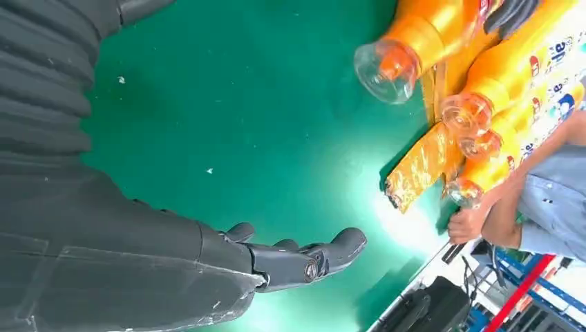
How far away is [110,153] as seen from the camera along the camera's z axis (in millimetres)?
210

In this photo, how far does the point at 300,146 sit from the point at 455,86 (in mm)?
264

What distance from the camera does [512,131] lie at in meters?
0.446

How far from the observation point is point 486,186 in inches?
20.68

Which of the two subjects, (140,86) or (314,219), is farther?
(314,219)

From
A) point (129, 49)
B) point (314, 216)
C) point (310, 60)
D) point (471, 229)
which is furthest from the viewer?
point (471, 229)

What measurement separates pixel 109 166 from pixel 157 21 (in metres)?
0.106

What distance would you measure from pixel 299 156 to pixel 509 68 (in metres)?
0.286

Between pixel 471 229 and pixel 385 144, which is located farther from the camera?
pixel 471 229

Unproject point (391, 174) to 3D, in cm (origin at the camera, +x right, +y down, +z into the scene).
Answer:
(14.2, 1.0, 43.4)

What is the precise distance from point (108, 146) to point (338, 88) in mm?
210

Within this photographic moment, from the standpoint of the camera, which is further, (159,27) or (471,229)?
(471,229)

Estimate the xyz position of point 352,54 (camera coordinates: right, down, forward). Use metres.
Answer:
(0.057, -0.111, 0.293)

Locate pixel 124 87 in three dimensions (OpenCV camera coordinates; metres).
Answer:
(-0.112, -0.053, 0.195)

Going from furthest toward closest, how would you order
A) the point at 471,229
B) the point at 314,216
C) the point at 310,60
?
the point at 471,229
the point at 314,216
the point at 310,60

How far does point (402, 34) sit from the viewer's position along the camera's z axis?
25.9cm

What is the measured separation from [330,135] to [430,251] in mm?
570

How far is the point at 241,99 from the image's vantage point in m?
0.248

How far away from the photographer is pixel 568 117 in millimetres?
552

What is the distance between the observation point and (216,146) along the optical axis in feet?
0.843

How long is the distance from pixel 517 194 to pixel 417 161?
582 mm

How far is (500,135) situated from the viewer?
1.439 ft

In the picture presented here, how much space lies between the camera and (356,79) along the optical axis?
313 millimetres
